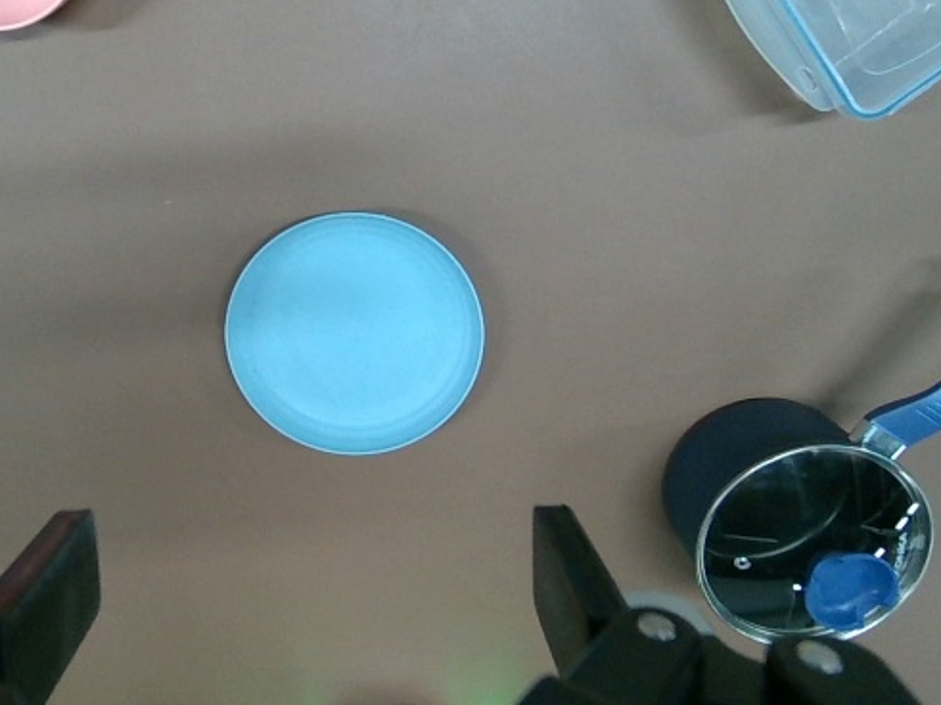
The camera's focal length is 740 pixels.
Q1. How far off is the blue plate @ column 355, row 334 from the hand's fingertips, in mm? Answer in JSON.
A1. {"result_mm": 429}

